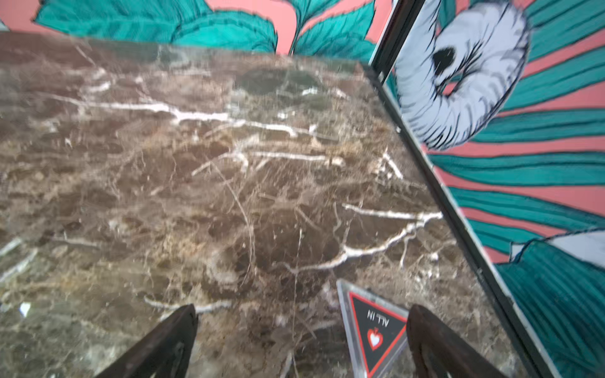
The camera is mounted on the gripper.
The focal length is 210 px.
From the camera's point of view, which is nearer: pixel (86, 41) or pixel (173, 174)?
Pixel (173, 174).
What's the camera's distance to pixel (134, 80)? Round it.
26 cm.
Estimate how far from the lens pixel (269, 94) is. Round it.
29 cm.
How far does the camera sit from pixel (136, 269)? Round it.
16 cm.
